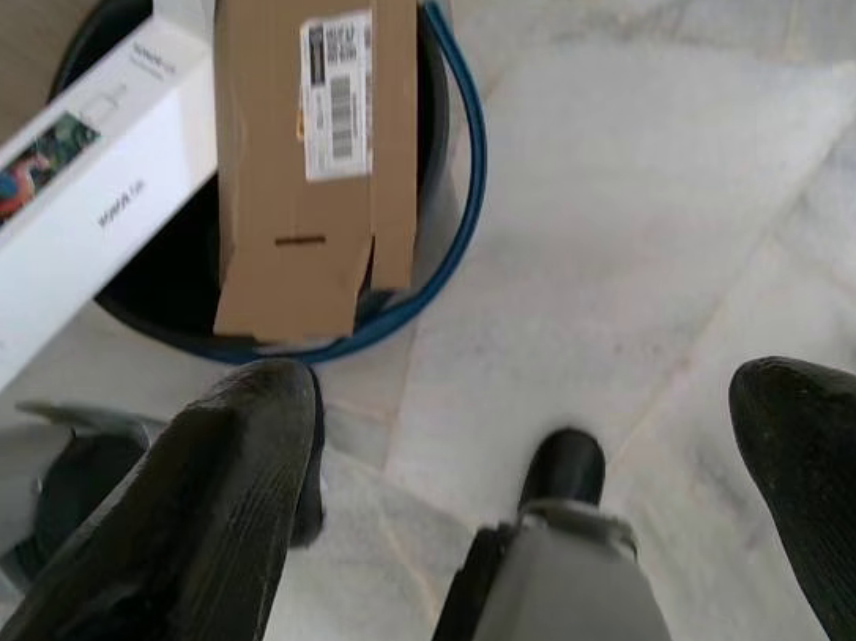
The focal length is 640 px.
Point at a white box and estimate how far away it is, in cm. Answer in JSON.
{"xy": [84, 191], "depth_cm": 41.3}
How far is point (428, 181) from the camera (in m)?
0.384
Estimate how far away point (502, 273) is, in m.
0.638
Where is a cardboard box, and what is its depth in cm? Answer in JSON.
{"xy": [314, 33], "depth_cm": 36.4}
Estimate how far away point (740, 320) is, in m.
0.598
